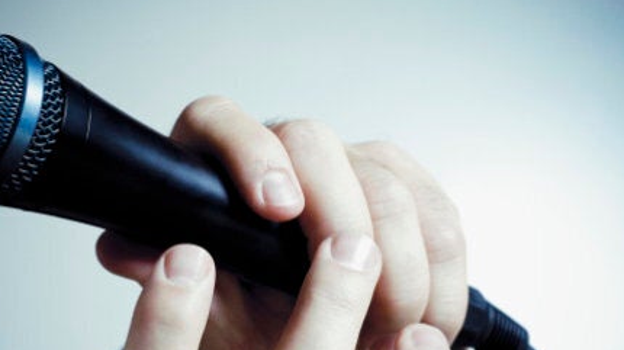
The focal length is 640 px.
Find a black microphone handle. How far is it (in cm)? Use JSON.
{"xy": [169, 199], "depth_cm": 23.3}
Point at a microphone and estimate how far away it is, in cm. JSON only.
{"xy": [71, 154], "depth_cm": 20.3}
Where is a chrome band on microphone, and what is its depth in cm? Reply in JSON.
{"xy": [19, 125], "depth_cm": 19.1}
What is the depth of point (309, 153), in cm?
30.7
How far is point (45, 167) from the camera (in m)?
0.20
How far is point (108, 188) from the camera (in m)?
0.21
